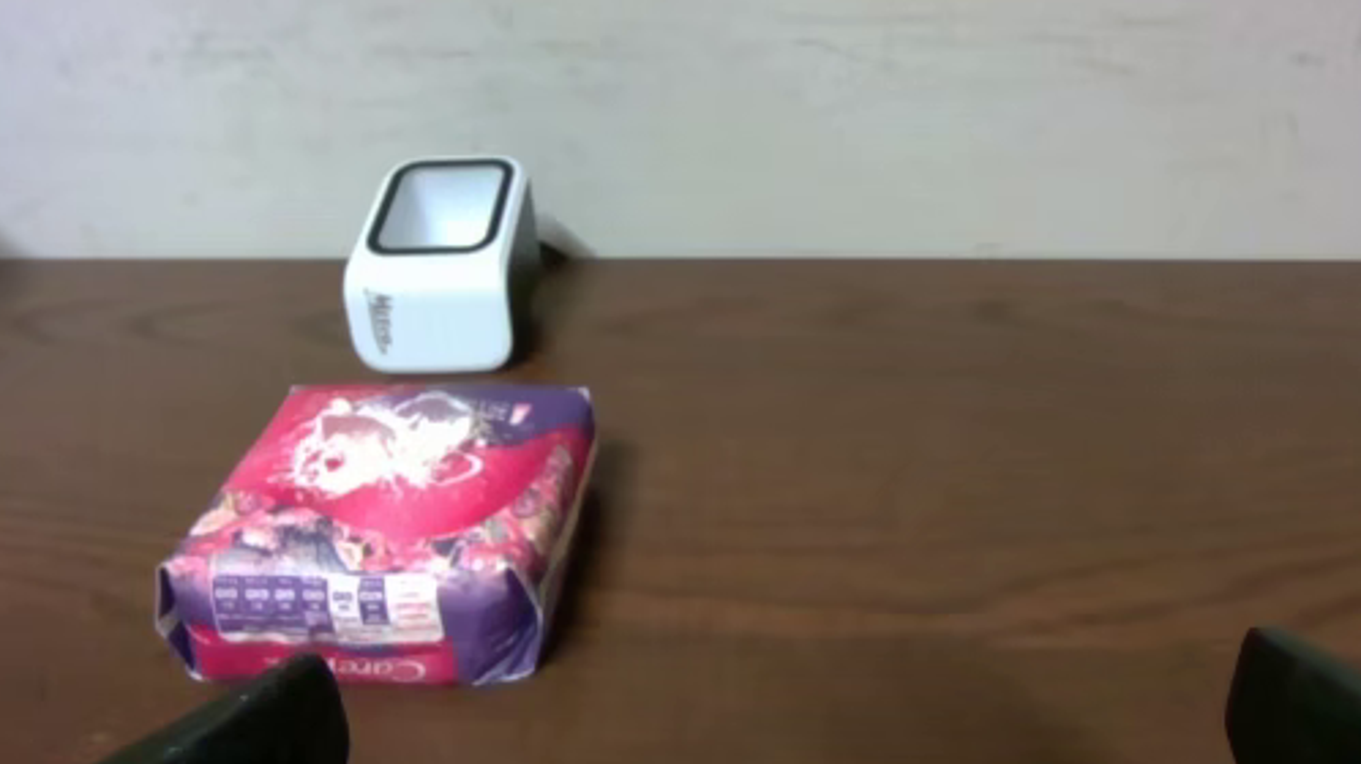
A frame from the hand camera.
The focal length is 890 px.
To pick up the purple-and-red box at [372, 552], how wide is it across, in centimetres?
I'd put it at 12.2 cm.
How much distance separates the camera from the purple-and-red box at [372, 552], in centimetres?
28.1 cm or so.
